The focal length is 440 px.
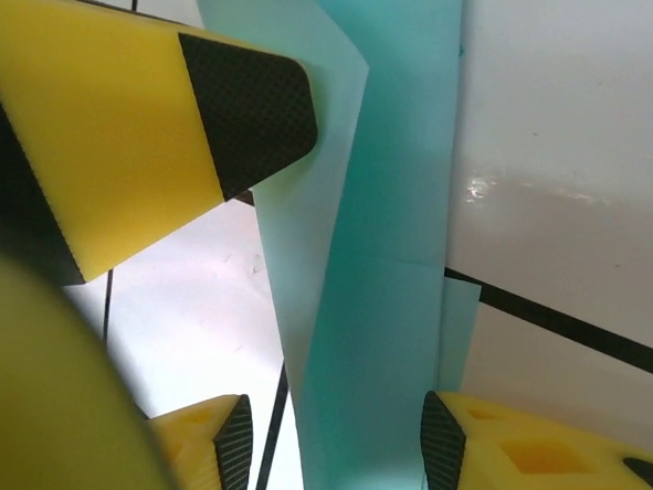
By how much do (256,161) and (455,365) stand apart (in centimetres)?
5.7

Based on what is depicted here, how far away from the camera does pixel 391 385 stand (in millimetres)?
97

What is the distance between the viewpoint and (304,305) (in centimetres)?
11.2

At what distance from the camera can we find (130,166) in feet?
0.223

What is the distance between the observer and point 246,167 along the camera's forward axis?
0.257 feet

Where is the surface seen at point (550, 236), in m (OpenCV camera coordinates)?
(0.040, -0.001, 0.077)

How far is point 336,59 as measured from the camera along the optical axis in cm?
9.9

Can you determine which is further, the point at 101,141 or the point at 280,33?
the point at 280,33

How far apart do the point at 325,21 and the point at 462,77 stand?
0.035 meters

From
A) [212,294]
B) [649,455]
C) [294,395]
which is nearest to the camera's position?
[649,455]

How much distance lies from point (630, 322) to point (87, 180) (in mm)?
89

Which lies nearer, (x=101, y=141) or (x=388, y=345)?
(x=101, y=141)

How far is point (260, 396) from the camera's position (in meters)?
0.128

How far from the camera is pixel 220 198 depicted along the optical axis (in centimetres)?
8.0

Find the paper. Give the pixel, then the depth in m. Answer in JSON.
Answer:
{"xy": [385, 262], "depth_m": 0.096}

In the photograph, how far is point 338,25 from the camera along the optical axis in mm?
98

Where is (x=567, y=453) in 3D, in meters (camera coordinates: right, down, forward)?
(0.038, 0.033, 0.067)

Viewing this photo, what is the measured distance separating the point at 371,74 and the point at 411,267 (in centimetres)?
4.2
